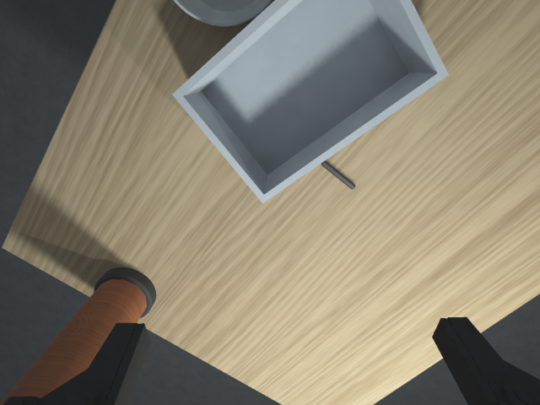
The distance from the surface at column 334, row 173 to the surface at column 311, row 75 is 119 mm.
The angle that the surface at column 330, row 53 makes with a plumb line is 90 degrees.
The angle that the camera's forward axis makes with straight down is 24 degrees.
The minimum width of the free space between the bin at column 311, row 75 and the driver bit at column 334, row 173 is 20 mm.
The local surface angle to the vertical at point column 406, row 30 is 0 degrees.
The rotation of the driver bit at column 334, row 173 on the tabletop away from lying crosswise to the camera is 38 degrees.
